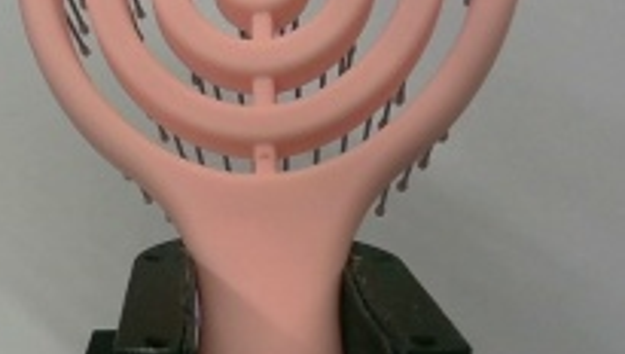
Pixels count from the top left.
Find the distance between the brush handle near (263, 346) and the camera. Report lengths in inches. 3
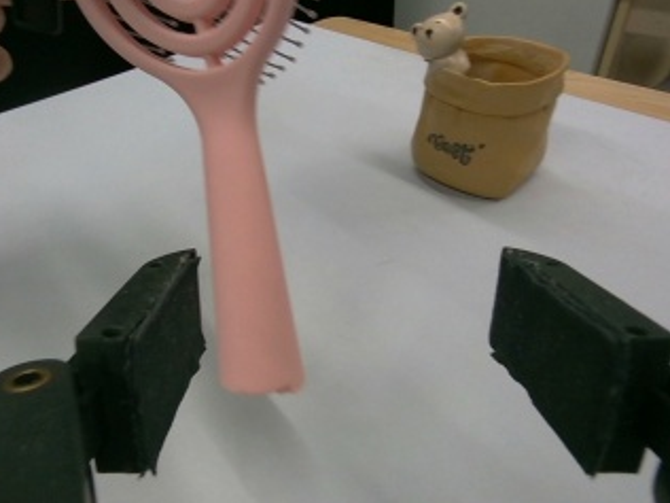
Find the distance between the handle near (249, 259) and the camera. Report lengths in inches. 6
